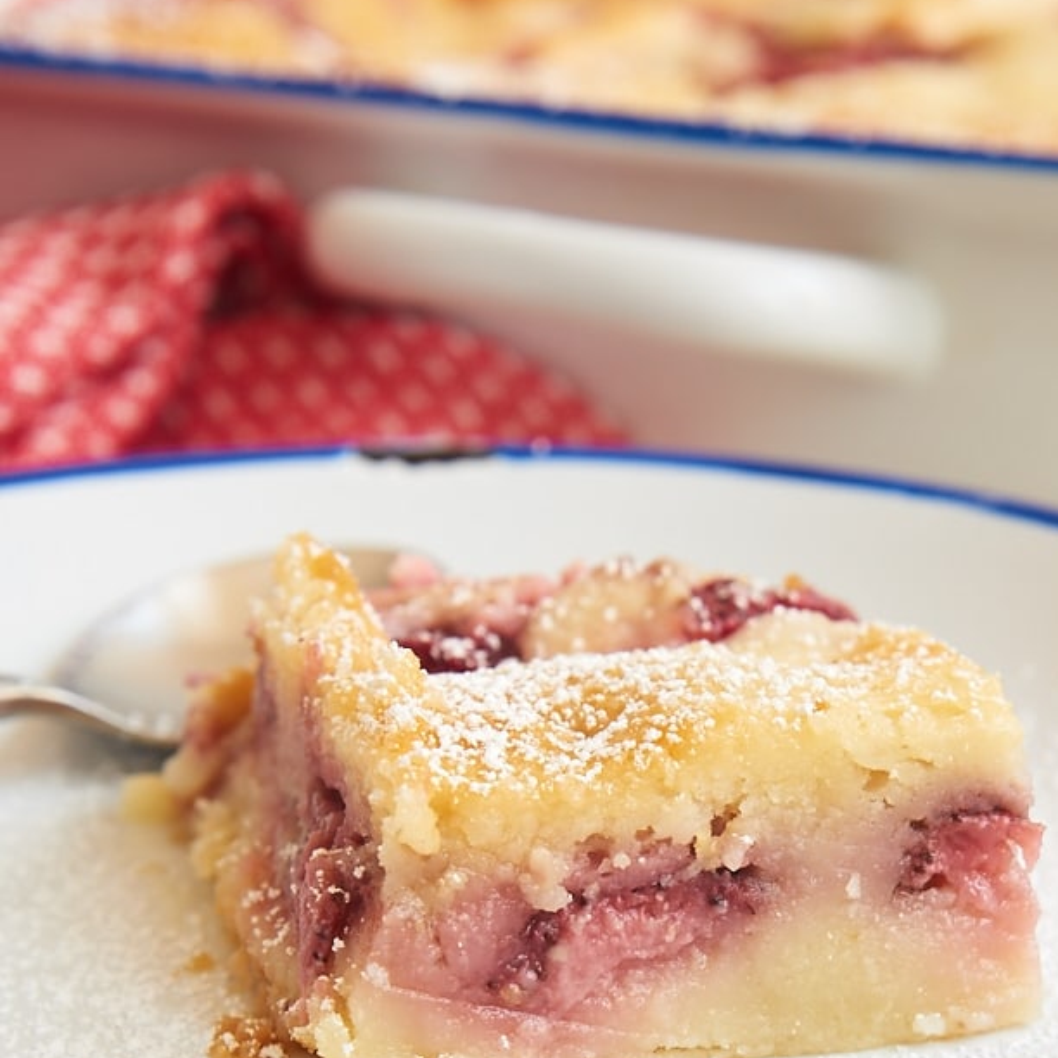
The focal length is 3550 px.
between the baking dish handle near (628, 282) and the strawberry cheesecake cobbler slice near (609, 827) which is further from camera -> the baking dish handle
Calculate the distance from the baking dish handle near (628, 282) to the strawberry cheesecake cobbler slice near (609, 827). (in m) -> about 0.170 meters
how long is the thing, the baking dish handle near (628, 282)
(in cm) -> about 9.2 centimeters
